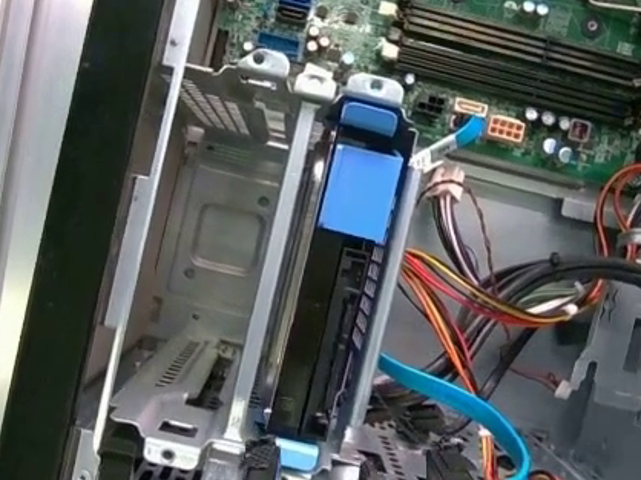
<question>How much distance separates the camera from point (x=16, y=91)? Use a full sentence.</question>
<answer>Point (x=16, y=91) sits 0.335m from the camera.</answer>
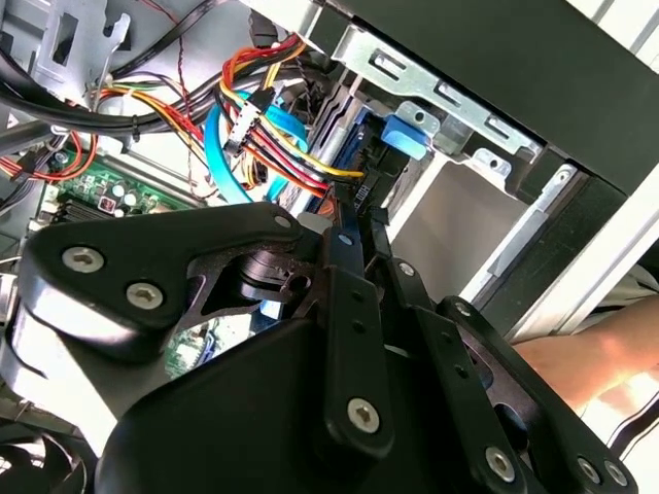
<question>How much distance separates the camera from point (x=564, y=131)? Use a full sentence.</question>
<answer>Point (x=564, y=131) sits 0.142m from the camera.</answer>
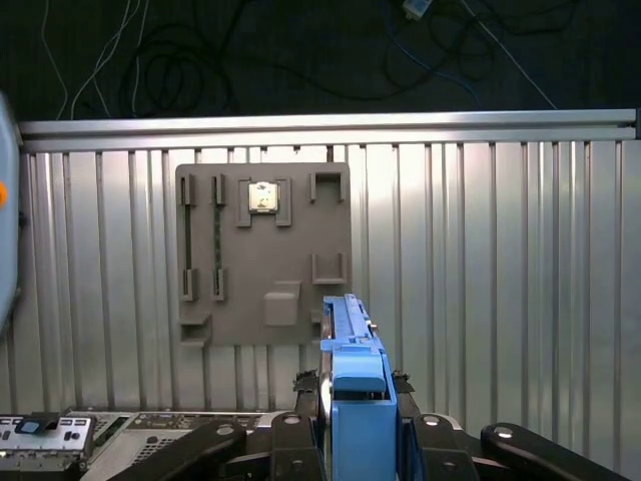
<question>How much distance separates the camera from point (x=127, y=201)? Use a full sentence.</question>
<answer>Point (x=127, y=201) sits 0.474m from the camera.</answer>
